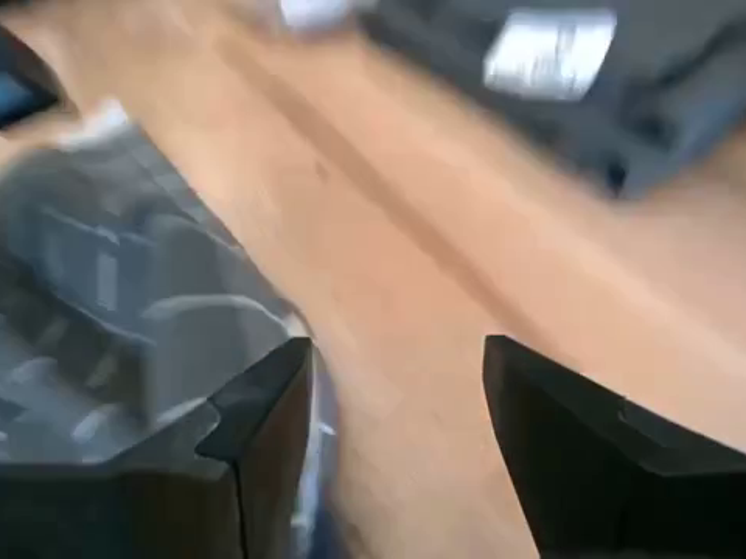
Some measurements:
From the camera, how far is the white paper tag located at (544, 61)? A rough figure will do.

23 cm

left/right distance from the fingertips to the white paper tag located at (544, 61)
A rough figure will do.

right 8 cm

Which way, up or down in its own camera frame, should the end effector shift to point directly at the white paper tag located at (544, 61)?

up

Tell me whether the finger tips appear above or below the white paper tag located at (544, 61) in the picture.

below

